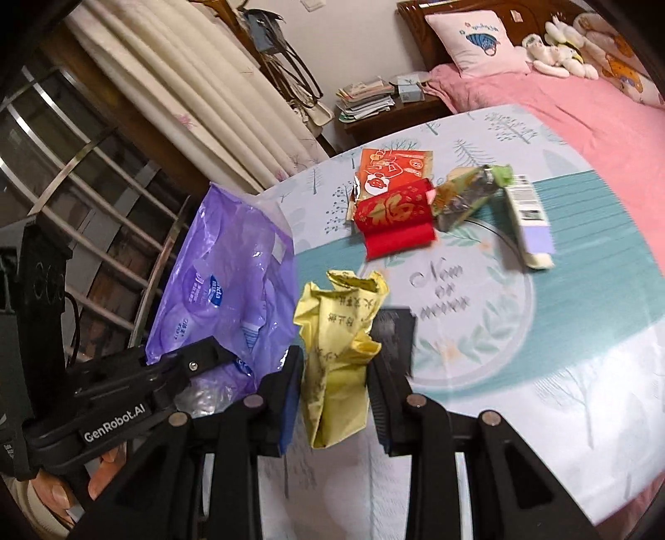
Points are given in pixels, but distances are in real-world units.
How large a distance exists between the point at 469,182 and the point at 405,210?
0.080m

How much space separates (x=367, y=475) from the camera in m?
0.189

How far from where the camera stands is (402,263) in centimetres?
28.5

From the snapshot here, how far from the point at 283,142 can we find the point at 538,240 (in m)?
0.781

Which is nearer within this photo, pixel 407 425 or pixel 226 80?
pixel 407 425

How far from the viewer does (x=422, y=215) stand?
10.81 inches

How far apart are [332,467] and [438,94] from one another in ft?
3.919

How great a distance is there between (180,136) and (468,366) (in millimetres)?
751

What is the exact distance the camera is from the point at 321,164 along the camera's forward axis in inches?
19.22

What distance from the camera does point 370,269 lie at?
0.992 ft

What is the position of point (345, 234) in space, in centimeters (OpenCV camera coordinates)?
(1.7, -7.2, 35.3)

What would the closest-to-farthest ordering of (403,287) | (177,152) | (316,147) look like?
(403,287), (177,152), (316,147)

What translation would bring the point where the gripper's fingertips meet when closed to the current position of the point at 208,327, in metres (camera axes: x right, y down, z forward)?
(-0.081, -0.010, 0.018)

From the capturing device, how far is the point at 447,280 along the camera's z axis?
248 mm

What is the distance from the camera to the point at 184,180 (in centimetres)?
64.3

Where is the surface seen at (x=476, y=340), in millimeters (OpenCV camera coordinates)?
(133, 51, 205)

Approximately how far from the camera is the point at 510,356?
0.182m

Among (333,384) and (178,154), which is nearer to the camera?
(333,384)

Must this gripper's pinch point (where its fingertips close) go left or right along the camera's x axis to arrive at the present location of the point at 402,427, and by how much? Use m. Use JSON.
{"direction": "right", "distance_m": 0.021}

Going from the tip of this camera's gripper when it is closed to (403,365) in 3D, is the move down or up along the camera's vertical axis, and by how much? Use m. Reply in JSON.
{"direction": "down", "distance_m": 0.035}

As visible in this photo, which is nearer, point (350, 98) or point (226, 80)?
point (226, 80)

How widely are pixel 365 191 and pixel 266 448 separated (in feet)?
1.074

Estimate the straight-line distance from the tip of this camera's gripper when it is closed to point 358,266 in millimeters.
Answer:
195

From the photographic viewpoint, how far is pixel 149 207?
1.821ft

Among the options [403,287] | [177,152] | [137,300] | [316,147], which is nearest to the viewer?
[403,287]

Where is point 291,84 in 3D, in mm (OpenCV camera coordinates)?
(-167, -809, 777)

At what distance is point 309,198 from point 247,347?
1.117 feet
